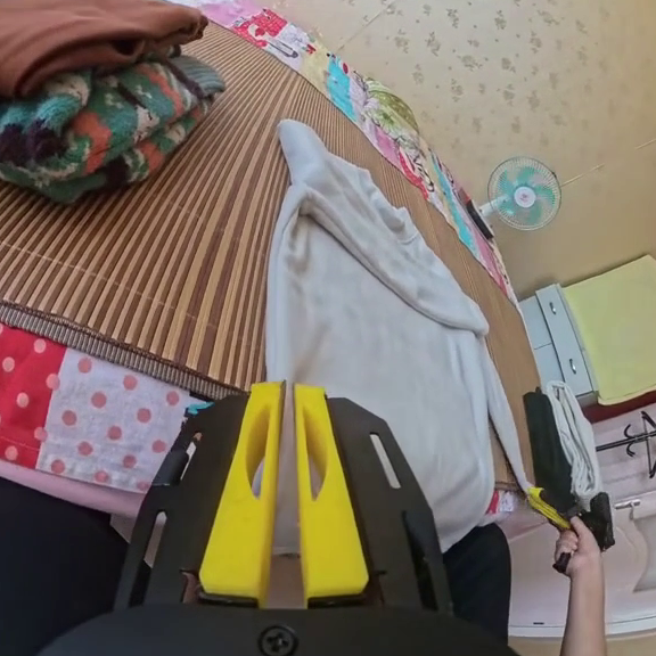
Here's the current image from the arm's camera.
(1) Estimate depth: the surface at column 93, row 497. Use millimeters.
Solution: It's roughly 157 mm from the lens.
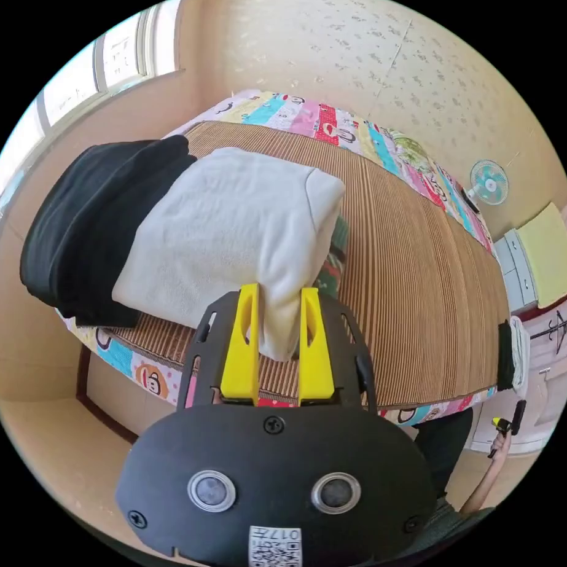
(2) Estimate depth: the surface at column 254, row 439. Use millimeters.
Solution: It's roughly 40 mm from the lens.
